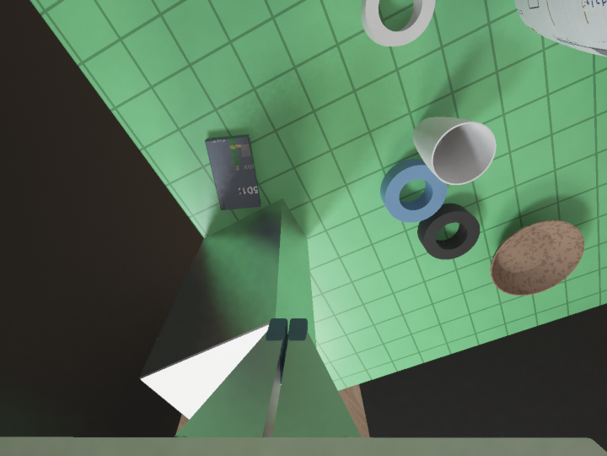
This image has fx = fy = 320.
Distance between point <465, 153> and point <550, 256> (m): 0.190
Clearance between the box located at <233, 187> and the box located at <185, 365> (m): 0.006
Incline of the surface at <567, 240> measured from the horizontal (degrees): 46
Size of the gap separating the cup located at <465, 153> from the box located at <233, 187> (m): 0.146
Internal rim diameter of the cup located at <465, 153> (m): 0.045
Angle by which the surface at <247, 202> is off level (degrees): 0
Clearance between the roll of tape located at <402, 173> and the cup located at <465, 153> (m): 0.005
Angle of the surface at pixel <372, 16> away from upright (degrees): 90
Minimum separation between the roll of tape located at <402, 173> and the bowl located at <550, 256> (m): 0.080
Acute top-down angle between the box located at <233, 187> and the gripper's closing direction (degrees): 86
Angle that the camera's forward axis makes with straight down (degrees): 29
